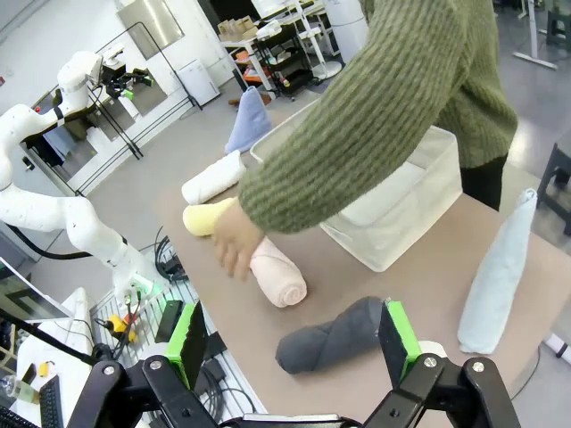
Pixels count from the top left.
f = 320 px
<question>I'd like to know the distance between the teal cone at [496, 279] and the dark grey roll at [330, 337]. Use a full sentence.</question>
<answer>The direct distance between the teal cone at [496, 279] and the dark grey roll at [330, 337] works out to 272 mm.</answer>
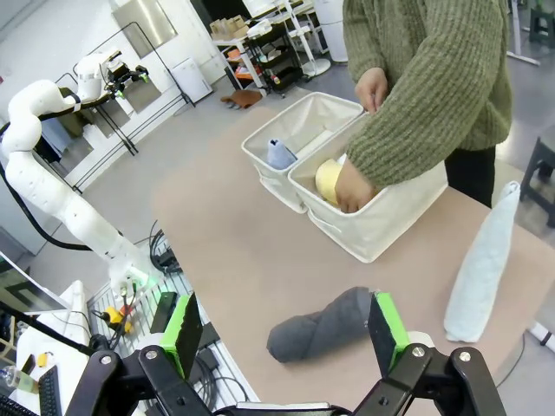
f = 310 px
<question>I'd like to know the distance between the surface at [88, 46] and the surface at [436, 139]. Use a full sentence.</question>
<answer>The direct distance between the surface at [88, 46] and the surface at [436, 139] works out to 4319 mm.</answer>
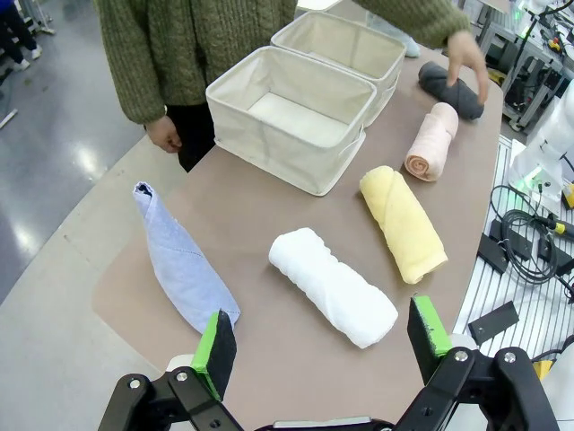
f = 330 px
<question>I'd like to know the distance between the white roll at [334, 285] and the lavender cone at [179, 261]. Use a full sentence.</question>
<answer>The direct distance between the white roll at [334, 285] and the lavender cone at [179, 261] works out to 226 mm.</answer>
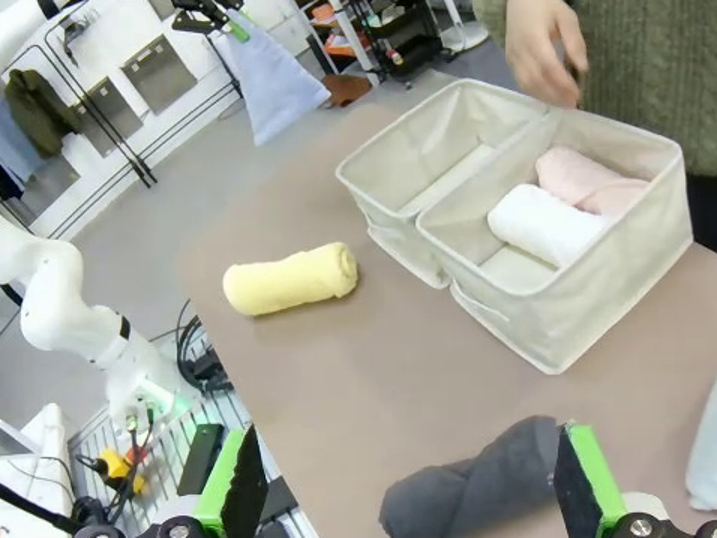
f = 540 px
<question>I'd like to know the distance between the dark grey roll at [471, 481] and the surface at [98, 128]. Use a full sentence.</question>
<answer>The direct distance between the dark grey roll at [471, 481] and the surface at [98, 128] works out to 4337 mm.</answer>
